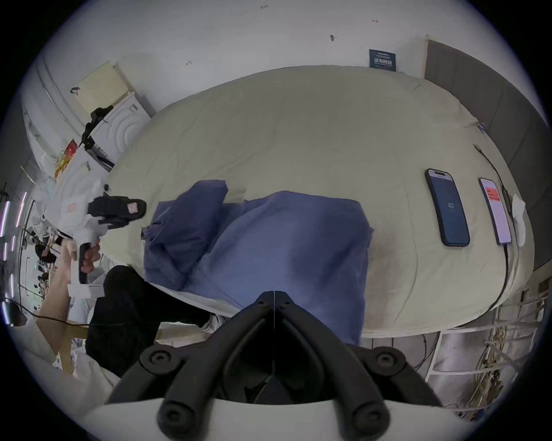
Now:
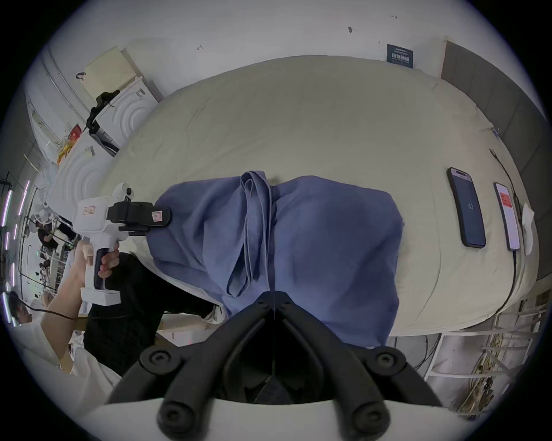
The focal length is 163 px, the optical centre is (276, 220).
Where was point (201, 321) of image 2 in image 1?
[199, 331]
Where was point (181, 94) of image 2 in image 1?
[173, 108]
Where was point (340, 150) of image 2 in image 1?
[315, 163]
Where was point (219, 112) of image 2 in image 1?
[206, 129]
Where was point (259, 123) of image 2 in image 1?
[242, 140]
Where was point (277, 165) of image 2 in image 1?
[256, 180]
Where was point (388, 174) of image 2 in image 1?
[361, 183]
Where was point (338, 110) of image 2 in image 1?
[316, 123]
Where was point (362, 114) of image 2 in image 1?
[339, 124]
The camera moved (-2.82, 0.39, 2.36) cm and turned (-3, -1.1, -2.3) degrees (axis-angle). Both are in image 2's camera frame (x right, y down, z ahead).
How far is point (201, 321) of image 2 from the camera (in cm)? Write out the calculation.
In image 1: (199, 331)
Lens distortion: too large to triangulate
Depth by eye ≈ 58.4 cm
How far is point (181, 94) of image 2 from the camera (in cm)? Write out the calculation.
In image 1: (173, 108)
Lens distortion: too large to triangulate
Depth by eye ≈ 75.5 cm
